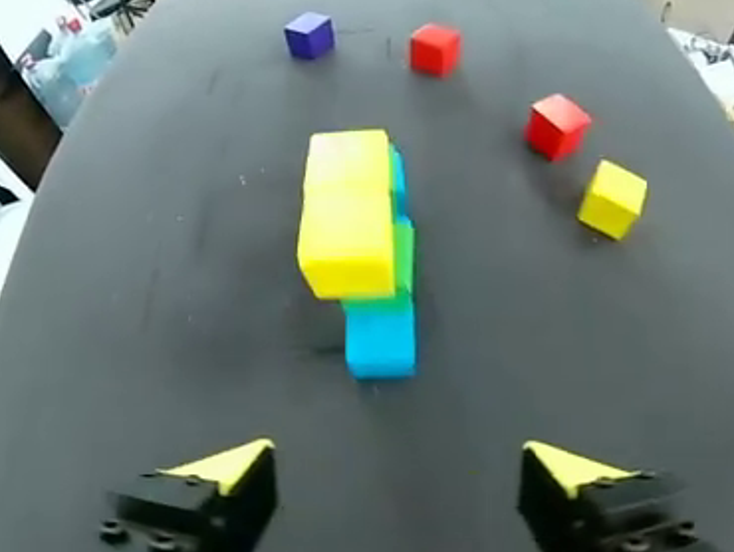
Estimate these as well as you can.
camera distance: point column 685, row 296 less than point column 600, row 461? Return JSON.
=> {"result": false}
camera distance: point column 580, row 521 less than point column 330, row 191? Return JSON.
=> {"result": true}
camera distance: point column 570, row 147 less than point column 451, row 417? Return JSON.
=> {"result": false}
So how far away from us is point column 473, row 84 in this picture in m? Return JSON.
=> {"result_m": 0.304}
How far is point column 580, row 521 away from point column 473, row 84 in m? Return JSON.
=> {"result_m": 0.317}
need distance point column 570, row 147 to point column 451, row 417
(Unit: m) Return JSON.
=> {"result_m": 0.199}
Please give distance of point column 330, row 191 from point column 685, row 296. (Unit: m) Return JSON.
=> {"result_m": 0.225}
